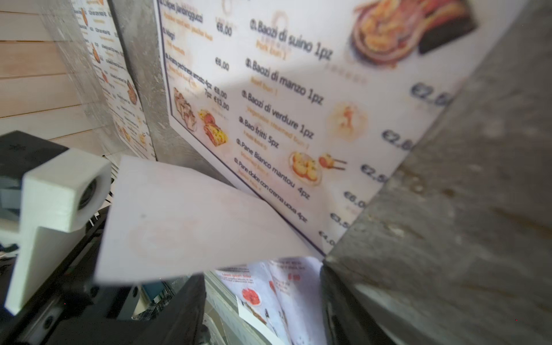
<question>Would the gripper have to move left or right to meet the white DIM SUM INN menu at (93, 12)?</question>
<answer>left</answer>
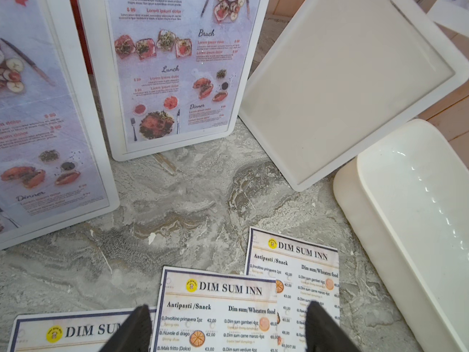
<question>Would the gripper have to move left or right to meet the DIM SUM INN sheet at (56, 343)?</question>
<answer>left</answer>
